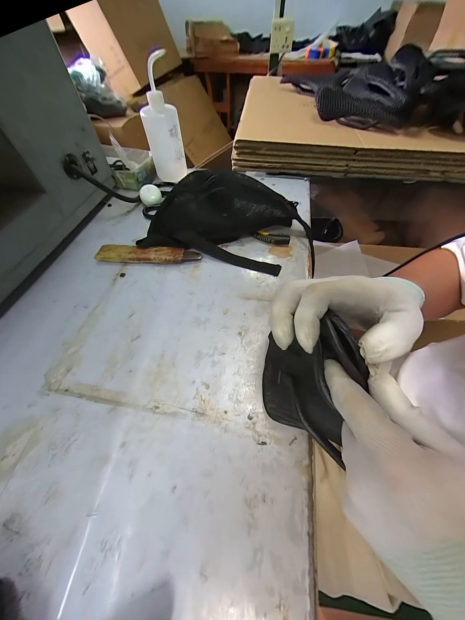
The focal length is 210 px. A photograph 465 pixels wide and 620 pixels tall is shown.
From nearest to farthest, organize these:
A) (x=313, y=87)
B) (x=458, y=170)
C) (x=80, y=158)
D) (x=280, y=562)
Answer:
(x=280, y=562), (x=80, y=158), (x=458, y=170), (x=313, y=87)

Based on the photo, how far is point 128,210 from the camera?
1.607ft

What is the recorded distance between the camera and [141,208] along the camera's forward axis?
49.3cm

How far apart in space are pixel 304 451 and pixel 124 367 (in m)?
0.243

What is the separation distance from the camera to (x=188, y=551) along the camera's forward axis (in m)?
0.190

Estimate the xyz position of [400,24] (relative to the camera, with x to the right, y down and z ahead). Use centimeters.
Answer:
(116.5, -197.4, 147.7)

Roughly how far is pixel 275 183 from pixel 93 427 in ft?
1.991

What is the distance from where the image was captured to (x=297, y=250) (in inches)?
15.93

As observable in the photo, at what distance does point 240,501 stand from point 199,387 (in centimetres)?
12.0

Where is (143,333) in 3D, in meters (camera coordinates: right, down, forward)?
(-0.131, 0.034, 0.313)

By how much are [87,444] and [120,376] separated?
0.253 ft

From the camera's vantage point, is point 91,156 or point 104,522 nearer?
point 104,522

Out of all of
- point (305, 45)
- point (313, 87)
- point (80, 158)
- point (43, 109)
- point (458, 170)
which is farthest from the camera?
point (305, 45)

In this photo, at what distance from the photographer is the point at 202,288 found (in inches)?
14.08

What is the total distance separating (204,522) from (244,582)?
0.169ft

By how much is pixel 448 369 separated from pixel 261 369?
286 mm

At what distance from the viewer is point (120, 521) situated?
20.3 centimetres

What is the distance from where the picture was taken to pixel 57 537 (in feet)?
0.646

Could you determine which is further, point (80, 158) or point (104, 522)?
point (80, 158)

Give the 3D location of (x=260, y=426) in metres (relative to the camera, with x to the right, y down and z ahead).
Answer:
(0.032, 0.135, 0.247)

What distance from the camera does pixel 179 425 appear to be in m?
0.247

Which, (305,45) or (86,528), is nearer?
(86,528)

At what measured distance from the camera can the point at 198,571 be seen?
0.184 meters
